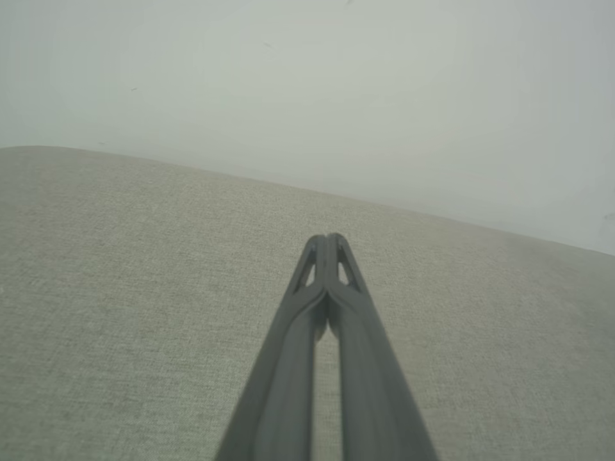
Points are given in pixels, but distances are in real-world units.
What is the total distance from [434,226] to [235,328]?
31.1cm

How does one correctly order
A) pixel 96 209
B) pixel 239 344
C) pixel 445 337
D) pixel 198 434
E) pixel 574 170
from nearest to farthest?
pixel 198 434
pixel 239 344
pixel 445 337
pixel 96 209
pixel 574 170

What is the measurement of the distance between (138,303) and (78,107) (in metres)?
0.526

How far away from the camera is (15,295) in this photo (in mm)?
221

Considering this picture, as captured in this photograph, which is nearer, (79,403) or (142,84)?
(79,403)

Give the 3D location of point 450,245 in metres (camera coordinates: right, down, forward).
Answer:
(0.183, 0.019, 0.388)

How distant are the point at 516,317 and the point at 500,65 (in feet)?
1.504

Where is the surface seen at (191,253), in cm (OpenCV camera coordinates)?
(-9.9, 2.0, 28.5)

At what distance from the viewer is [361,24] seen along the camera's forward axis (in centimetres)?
48.7

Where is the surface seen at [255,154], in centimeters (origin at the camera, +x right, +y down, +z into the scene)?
(-9.7, -14.7, 61.6)

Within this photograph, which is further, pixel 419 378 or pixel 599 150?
pixel 599 150

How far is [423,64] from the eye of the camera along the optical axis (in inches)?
20.24

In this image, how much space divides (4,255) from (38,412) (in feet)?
0.460

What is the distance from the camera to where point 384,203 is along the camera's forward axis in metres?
0.664

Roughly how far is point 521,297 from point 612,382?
105 millimetres

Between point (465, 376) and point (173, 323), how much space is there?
0.703 feet

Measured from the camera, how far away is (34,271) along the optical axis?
0.790 feet

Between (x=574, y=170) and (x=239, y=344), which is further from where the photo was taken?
(x=574, y=170)

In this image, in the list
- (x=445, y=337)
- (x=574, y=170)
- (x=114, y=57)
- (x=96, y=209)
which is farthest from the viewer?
(x=574, y=170)

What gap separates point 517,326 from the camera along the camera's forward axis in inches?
11.01

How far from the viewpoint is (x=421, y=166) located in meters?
0.616

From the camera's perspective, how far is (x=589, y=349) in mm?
272

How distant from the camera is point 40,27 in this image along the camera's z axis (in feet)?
1.681
